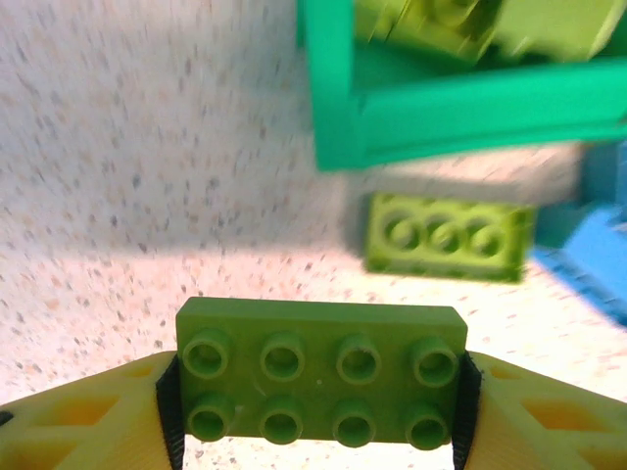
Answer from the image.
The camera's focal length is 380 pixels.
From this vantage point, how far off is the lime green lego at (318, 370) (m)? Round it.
0.08 meters

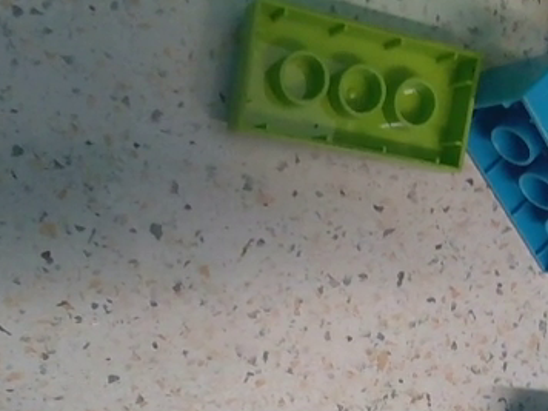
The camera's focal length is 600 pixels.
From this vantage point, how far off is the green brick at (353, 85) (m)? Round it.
0.16 meters

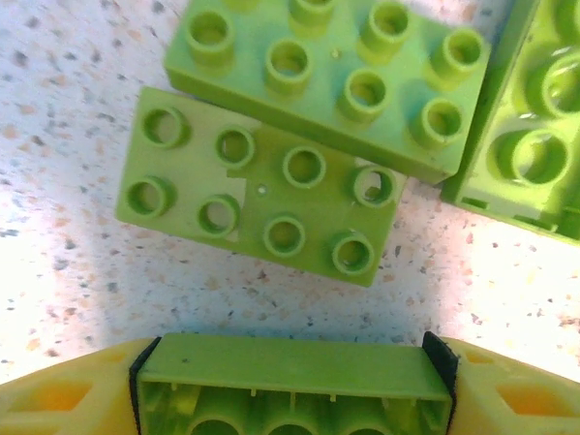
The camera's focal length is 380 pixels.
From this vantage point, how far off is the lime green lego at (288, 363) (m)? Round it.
0.08 meters

